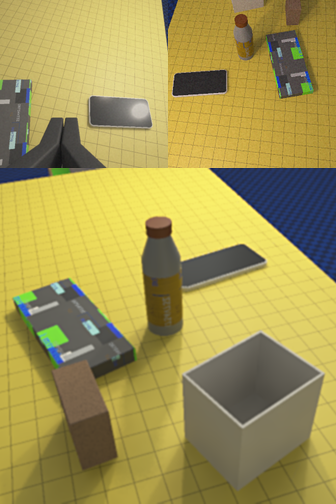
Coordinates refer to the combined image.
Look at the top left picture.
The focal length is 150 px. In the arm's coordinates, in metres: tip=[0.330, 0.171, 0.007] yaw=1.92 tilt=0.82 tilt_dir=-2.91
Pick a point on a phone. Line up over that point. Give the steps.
Phone: pixel (119, 112)
Spot straight below the gripper: (61, 143)
Gap right in the picture ≈ 0.130 m
Gap up in the picture ≈ 0.077 m
Picture right, in the arm's axes = (cos(yaw), sin(yaw)) = (cos(1.92), sin(1.92)) = (-0.342, 0.940)
Picture up, in the arm's axes = (-sin(yaw), cos(yaw)) = (-0.940, -0.342)
Move = gap right × picture right + gap up × picture up = 0.130 × (-0.342, 0.940) + 0.077 × (-0.940, -0.342) = (-0.117, 0.096) m
Goal = tip + move = (0.330, 0.171) + (-0.117, 0.096) = (0.213, 0.267) m
Distance to move = √((-0.117)² + 0.096²) = 0.151 m
Already lined up (within 0.02 m)? 0.151 ≥ 0.02, so no
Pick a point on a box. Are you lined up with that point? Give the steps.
Box: pixel (4, 125)
Spot straight below the gripper: (61, 143)
Gap right in the picture ≈ -0.109 m
Gap up in the picture ≈ 0.043 m
Picture right, in the arm's axes = (cos(yaw), sin(yaw)) = (cos(1.92), sin(1.92)) = (-0.342, 0.940)
Picture up, in the arm's axes = (-sin(yaw), cos(yaw)) = (-0.940, -0.342)
Move = gap right × picture right + gap up × picture up = -0.109 × (-0.342, 0.940) + 0.043 × (-0.940, -0.342) = (-0.003, -0.117) m
Goal = tip + move = (0.330, 0.171) + (-0.003, -0.117) = (0.327, 0.054) m
Distance to move = √((-0.003)² + (-0.117)²) = 0.117 m
Lined up (within 0.02 m)? 0.117 ≥ 0.02, so no
